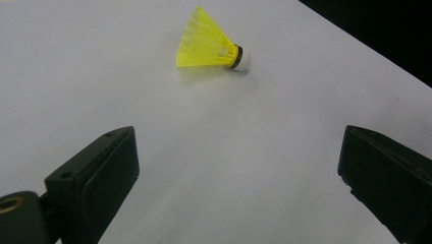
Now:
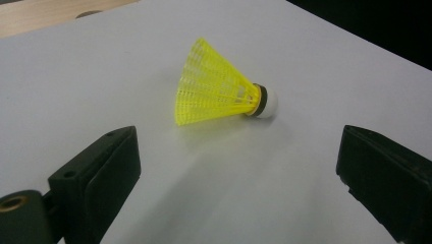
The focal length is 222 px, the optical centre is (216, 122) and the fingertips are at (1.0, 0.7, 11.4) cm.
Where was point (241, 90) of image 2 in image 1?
[225, 47]
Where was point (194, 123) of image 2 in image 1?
[189, 69]
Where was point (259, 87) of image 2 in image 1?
[237, 47]
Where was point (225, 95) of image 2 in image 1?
[213, 50]
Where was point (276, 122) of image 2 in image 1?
[249, 75]
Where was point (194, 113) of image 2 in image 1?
[190, 60]
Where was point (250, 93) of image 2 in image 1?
[230, 50]
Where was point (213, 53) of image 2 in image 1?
[206, 18]
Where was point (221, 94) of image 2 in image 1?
[210, 47]
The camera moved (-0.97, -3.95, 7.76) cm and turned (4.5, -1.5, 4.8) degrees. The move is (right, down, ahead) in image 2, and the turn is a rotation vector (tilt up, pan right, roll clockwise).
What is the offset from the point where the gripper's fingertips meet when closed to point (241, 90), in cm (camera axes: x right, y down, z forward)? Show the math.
In image 1: (225, 47)
Lens distortion: small
With the camera's turn undone = (225, 47) rotated by (-4.5, 1.5, -4.8) degrees = (225, 65)
Shift in y = 65 - 90 = -25 px
Pixels from centre = 65 - 122 = -57 px
Depth = (focal length * move down - pixels from centre * move ahead) / shift = (222 * (-3.95) - (-57) * 7.76) / (-25) = (-876.9 - (-442.32)) / (-25) = -434.58 / (-25) = 17.4 cm
Right of the camera = (x - centre x) * depth / focal length = (241 - 216) * 17.4 / 222 = 2.0 cm
Down from the camera = (y - centre y) * depth / focal length = (90 - 122) * 17.4 / 222 = -2.5 cm
From the fingertips = (right, down, depth) - fingertips = (2.0, -2.5, 17.4) - (1.0, 0.7, 11.4) = (1.0, -3.2, 6.0) cm
Between the fingers? no
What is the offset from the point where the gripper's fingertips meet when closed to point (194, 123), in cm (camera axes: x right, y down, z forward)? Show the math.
In image 1: (189, 69)
Lens distortion: small
With the camera's turn undone = (189, 69) rotated by (-4.5, 1.5, -4.8) degrees = (192, 89)
Shift in y = 89 - 123 = -34 px
Pixels from centre = 89 - 122 = -33 px
Depth = (focal length * move down - pixels from centre * move ahead) / shift = (222 * (-3.95) - (-33) * 7.76) / (-34) = (-876.9 - (-256.08)) / (-34) = -620.82 / (-34) = 18.3 cm
Right of the camera = (x - centre x) * depth / focal length = (194 - 216) * 18.3 / 222 = -1.8 cm
Down from the camera = (y - centre y) * depth / focal length = (123 - 122) * 18.3 / 222 = 0.1 cm
From the fingertips = (right, down, depth) - fingertips = (-1.8, 0.1, 18.3) - (1.0, 0.7, 11.4) = (-2.8, -0.6, 6.9) cm
Between the fingers? no
